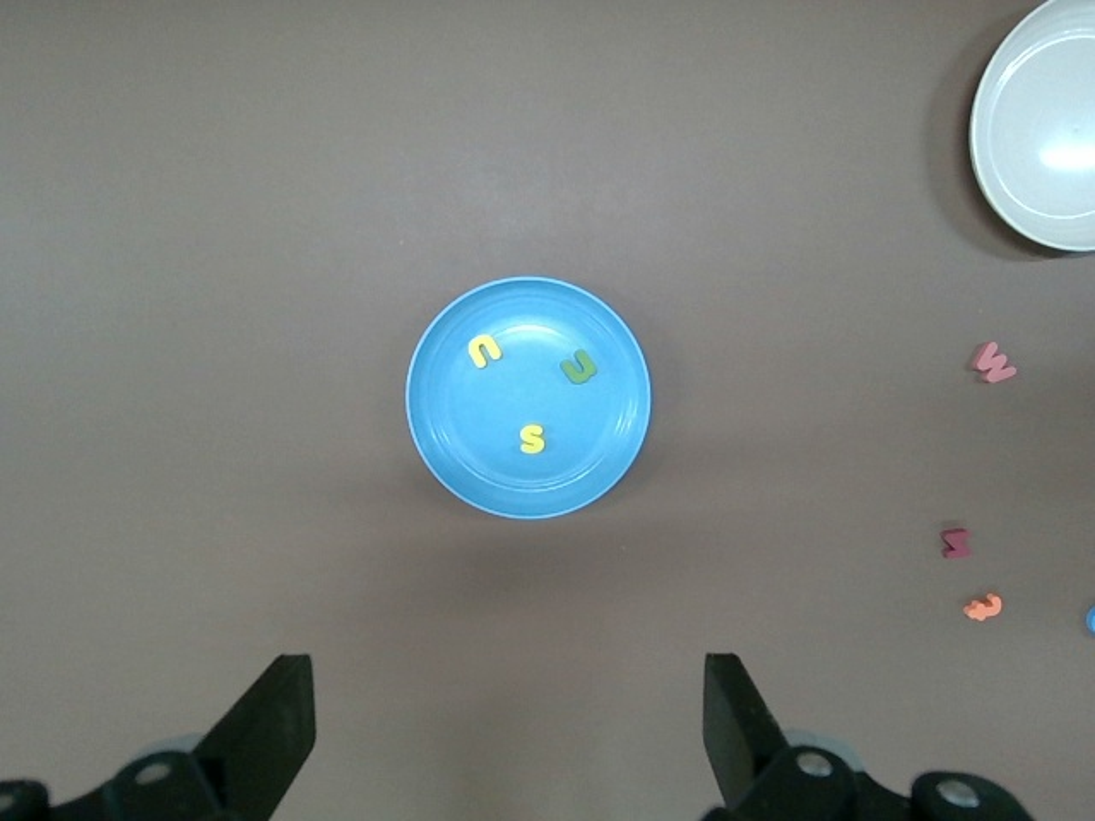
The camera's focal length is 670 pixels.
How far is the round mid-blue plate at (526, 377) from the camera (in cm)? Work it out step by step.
Actual span ~ 19.6 cm
Edges: (442, 312), (614, 483)
Apparent span = sqrt((614 - 442)**2 + (483 - 312)**2) = 243 px
Depth = focal length * actual span / apparent span = 670 * 19.6 / 243 = 54.0 cm
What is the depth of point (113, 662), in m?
0.587
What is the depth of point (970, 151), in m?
0.517
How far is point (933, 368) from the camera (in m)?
0.562
